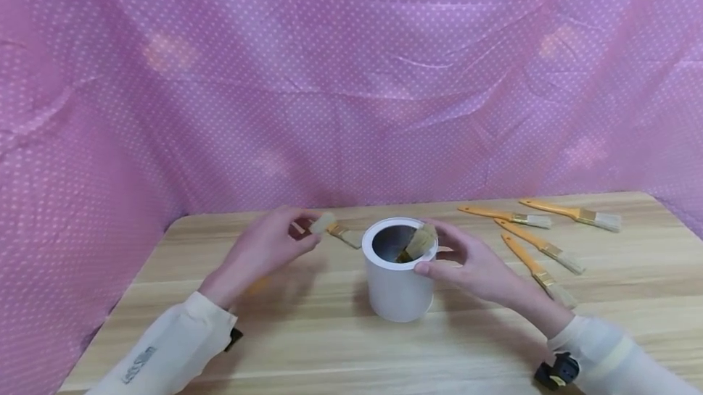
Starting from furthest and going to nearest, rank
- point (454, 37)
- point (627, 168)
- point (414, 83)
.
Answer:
point (627, 168), point (414, 83), point (454, 37)

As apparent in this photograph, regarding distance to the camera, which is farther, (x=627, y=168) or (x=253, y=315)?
(x=627, y=168)

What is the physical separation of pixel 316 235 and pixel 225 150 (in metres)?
0.273

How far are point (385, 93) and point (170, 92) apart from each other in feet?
1.100

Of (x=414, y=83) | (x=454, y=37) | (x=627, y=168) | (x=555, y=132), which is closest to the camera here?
(x=454, y=37)

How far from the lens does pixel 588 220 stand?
2.055 feet

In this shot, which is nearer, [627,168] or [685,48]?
[685,48]

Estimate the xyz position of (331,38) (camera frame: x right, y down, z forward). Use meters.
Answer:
(-0.027, -0.252, 0.489)

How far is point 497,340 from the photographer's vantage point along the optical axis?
1.572 ft

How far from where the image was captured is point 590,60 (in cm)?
49.1

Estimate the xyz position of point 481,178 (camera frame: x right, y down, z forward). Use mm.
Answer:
(263, -42, 677)

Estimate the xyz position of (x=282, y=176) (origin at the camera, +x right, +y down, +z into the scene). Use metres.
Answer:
(-0.132, -0.046, 0.699)

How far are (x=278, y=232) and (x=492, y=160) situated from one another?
1.419 ft

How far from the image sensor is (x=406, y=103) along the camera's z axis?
21.44 inches

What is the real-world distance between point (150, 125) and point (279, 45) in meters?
0.280

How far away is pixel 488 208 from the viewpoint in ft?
2.257

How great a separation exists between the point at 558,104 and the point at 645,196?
336 millimetres

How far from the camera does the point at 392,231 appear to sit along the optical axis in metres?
0.488

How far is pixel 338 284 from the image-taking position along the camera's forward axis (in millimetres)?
588

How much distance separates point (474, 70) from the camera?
50.2cm

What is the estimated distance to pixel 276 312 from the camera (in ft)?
1.826

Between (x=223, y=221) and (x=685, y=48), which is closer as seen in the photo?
(x=685, y=48)

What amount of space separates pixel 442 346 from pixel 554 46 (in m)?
0.531
